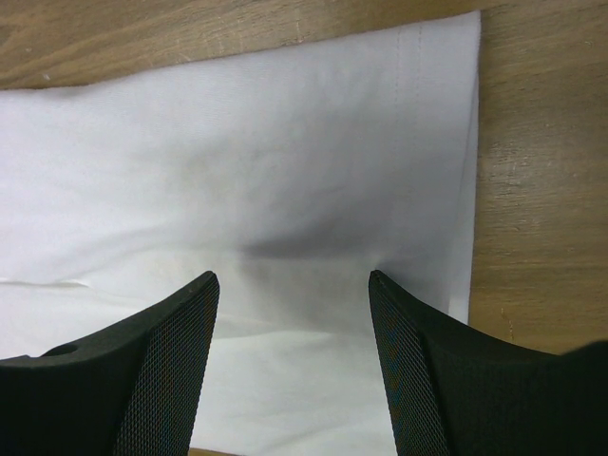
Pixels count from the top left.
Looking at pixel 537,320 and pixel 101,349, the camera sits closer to pixel 101,349.
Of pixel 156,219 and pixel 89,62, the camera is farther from pixel 156,219.
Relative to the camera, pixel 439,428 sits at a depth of 72 mm.
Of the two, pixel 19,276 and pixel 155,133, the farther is pixel 19,276.
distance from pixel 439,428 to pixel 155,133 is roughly 141 mm
